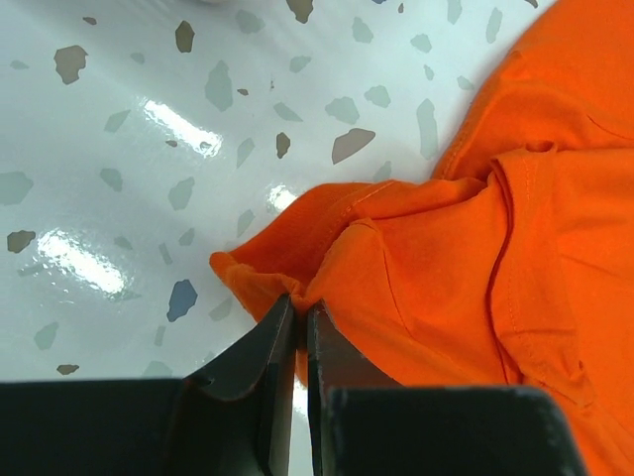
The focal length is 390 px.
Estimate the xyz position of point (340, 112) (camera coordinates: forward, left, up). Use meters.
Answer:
(0.199, -0.009, 0.066)

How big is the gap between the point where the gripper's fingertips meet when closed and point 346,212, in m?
0.06

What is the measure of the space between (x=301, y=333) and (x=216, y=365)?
0.03 metres

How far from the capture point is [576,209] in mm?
222

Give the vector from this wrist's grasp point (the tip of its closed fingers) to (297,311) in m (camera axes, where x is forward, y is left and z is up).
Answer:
(-0.018, 0.000, 0.001)

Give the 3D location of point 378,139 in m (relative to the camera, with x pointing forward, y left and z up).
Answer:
(0.205, -0.029, 0.054)

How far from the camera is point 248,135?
7.43 inches

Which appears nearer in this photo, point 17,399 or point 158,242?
point 17,399

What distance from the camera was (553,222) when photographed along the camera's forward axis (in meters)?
0.21

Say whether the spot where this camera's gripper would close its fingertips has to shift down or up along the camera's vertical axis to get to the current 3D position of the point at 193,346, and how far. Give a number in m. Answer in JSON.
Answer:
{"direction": "down", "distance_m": 0.028}

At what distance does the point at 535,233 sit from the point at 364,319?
108mm

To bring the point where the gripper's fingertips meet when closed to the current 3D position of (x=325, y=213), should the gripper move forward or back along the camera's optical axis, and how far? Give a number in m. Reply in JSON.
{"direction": "forward", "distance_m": 0.039}

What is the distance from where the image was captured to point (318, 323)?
11.2cm

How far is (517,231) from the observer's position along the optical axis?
19.8 centimetres

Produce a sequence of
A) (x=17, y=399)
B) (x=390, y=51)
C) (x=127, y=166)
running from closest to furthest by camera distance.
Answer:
(x=17, y=399), (x=127, y=166), (x=390, y=51)

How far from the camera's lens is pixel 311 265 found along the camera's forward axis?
185mm

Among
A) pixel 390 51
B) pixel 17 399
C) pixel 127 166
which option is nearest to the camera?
pixel 17 399

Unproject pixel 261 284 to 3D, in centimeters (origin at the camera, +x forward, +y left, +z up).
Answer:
(17.3, 2.8, -1.9)

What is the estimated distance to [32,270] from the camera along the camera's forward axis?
172 millimetres

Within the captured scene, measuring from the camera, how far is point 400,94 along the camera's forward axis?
20.6 centimetres

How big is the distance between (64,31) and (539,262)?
259 millimetres

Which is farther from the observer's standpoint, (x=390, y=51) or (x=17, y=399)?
(x=390, y=51)

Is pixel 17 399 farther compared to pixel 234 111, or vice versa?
pixel 234 111

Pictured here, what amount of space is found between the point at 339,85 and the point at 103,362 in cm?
17.9

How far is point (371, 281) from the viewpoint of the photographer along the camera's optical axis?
7.10 inches

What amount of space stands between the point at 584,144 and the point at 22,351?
31.6 cm
